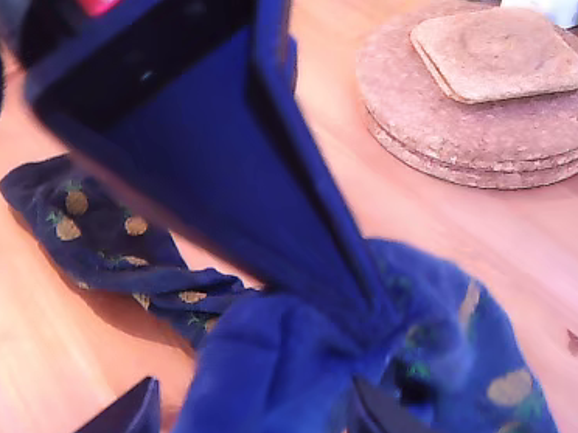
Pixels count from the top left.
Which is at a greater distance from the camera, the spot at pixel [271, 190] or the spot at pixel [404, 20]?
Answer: The spot at pixel [404, 20]
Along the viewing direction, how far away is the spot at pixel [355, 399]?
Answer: 12.2cm
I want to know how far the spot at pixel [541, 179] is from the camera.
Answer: 48.9cm
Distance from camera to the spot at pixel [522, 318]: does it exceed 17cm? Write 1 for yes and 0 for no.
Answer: 1
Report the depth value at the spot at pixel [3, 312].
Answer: 40.1cm
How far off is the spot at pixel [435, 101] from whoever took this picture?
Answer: 50.4cm
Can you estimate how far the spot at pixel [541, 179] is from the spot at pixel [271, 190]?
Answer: 38.1cm
